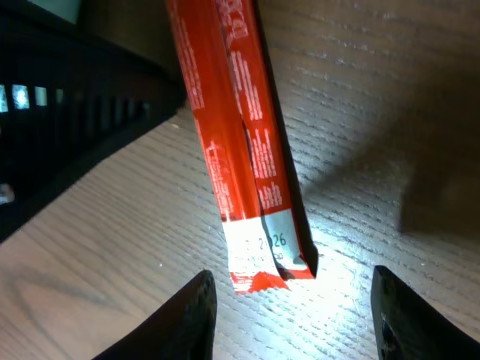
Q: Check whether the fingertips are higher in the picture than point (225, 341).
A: Yes.
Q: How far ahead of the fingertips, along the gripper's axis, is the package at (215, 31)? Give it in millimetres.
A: 44 mm.
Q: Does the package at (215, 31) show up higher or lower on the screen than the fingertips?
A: Higher.
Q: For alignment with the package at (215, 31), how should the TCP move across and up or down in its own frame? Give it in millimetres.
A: Left: 24 mm / up: 71 mm.
